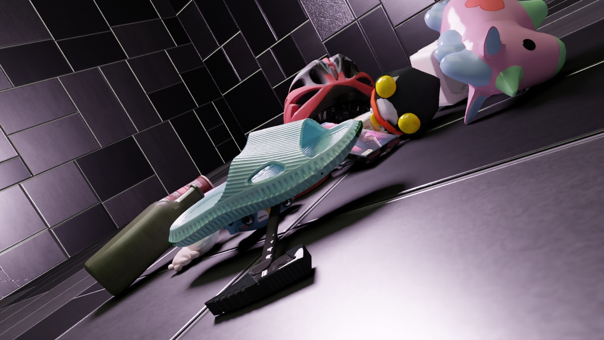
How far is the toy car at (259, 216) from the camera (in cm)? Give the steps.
Edge pixels: (224, 228), (293, 201)
Physical size ≈ 9.9 cm
Size in pixels = √((293 − 224)² + (228 − 201)²) = 74 px
Focal length ≈ 430 px
Distance from the camera = focal length × physical size / size in pixels = 430 × 9.9 / 74 = 57.5 cm
